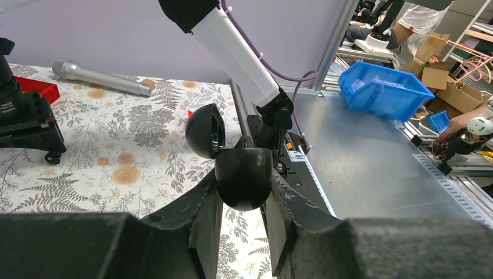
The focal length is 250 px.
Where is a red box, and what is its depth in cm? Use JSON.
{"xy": [31, 85], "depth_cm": 54.5}
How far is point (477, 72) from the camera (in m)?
2.97
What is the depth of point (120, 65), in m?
0.71
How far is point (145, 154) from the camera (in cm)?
49.0
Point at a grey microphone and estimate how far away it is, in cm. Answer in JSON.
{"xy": [65, 69], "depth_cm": 59.5}
